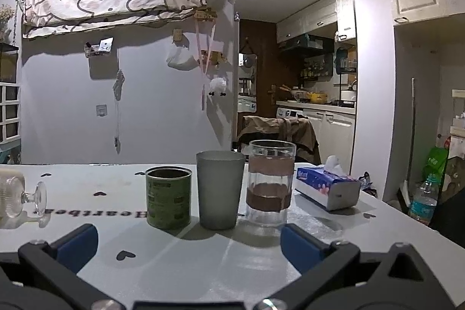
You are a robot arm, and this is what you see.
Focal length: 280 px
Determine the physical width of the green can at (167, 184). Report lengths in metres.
About 0.066 m across.
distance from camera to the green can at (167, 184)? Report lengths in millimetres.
I'd estimate 407 mm.
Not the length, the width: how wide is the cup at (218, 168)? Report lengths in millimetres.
Close to 64 mm.
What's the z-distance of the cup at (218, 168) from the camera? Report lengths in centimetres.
39.8 cm from the camera.
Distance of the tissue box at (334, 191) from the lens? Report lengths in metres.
Somewhere near 0.462 m.
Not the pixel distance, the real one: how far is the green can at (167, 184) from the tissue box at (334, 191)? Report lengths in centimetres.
That's roughly 29.9 cm.
